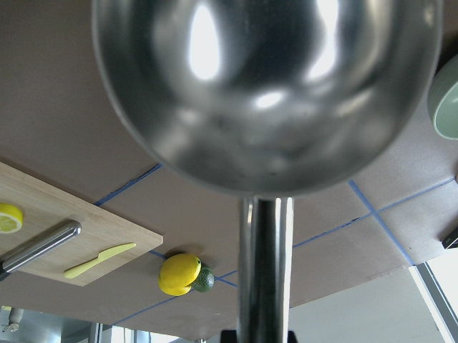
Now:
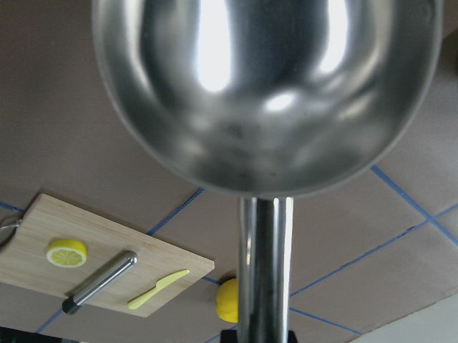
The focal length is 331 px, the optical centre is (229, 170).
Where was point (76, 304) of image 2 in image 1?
[6, 270]
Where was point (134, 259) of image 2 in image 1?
[77, 230]
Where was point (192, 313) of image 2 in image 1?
[133, 283]
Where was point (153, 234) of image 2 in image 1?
[101, 205]
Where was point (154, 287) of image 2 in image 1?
[96, 258]
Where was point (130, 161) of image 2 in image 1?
[84, 125]
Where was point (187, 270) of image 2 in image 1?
[134, 243]
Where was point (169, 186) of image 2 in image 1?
[126, 157]
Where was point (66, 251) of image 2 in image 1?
[1, 217]
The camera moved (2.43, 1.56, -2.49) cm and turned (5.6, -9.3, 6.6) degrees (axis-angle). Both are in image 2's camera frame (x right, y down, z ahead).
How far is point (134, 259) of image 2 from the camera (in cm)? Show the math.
Match in image 1: (77, 230)
Lens distortion: small
Corrected for the turn = (77, 230) rotated by (-5.6, 9.3, -6.6) degrees = (144, 273)
Disparity in y = 273 - 259 = 14 px
Pixels from centre = 273 - 170 = 103 px
Depth = (focal length × move down - pixels from centre × move ahead) / disparity = (331 × 1.56 - 103 × (-2.49)) / 14 = (516.36 - (-256.47)) / 14 = 772.83 / 14 = 55.2 cm
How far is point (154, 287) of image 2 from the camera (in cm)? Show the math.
Match in image 1: (96, 258)
Lens distortion: small
Corrected for the turn = (96, 258) rotated by (-5.6, 9.3, -6.6) degrees = (164, 300)
Disparity in y = 300 - 287 = 13 px
Pixels from centre = 300 - 170 = 130 px
Depth = (focal length × move down - pixels from centre × move ahead) / disparity = (331 × 1.56 - 130 × (-2.49)) / 13 = (516.36 - (-323.7)) / 13 = 840.06 / 13 = 64.6 cm
